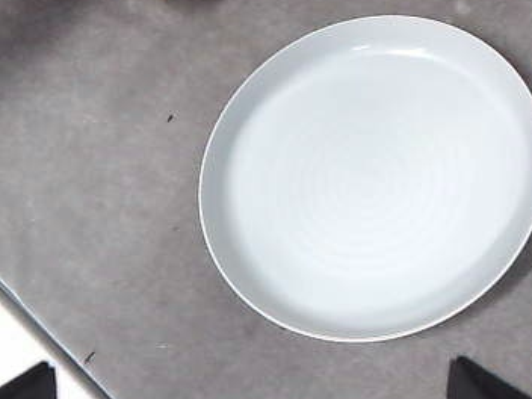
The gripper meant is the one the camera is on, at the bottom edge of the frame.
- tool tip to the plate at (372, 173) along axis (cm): 25.3
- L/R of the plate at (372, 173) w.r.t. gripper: right
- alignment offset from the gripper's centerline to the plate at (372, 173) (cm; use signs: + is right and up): [6.6, -4.1]
